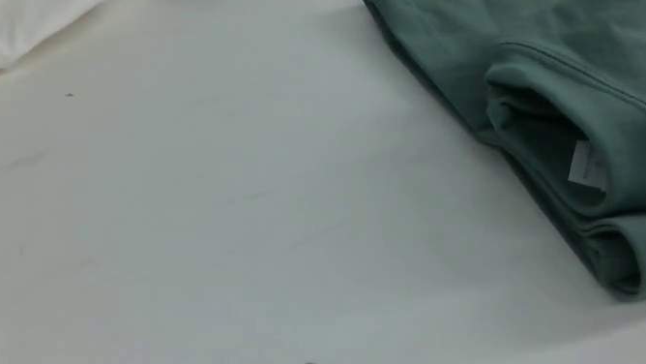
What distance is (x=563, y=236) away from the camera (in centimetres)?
31.2

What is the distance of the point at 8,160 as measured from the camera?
14.49 inches

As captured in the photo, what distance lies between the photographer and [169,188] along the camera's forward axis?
1.137 ft

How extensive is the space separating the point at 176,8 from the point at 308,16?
73mm

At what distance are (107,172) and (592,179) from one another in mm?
188

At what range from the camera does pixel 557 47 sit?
346 millimetres

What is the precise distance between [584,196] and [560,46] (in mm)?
75

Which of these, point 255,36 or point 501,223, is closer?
point 501,223

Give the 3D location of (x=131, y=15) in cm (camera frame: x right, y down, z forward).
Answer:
(-10.1, -8.8, 45.8)

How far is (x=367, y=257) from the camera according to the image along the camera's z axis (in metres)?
0.31

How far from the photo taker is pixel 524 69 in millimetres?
329

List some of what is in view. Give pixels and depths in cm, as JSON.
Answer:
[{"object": "small white label", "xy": [588, 165], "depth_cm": 30.1}]

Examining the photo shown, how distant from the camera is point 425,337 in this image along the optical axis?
281 mm

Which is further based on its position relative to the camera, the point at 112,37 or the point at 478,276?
the point at 112,37

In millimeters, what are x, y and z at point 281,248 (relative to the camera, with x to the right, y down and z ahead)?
(-15, 24, 317)

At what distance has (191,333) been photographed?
0.29 m

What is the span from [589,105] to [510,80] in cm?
3.5

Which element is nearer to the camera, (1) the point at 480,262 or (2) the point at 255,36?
(1) the point at 480,262
